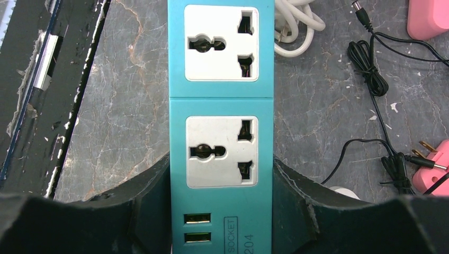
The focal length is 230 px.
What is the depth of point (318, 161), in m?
0.242
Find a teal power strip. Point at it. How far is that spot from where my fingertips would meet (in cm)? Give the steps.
Where the fingertips would meet: at (220, 153), depth: about 15.0 cm
Teal power strip: at (220, 30), depth: about 10.3 cm
Ahead = object depth - fingertip depth = 10.3 - 15.0 = -4.7 cm
Right of the fingertips: about 0.0 cm
Down from the fingertips: about -6.1 cm
Distance = sqrt(ahead^2 + right^2 + down^2) = sqrt((-4.7)^2 + 0.0^2 + (-6.1)^2) = 7.7 cm
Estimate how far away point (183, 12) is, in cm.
10.1
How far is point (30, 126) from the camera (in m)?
0.270
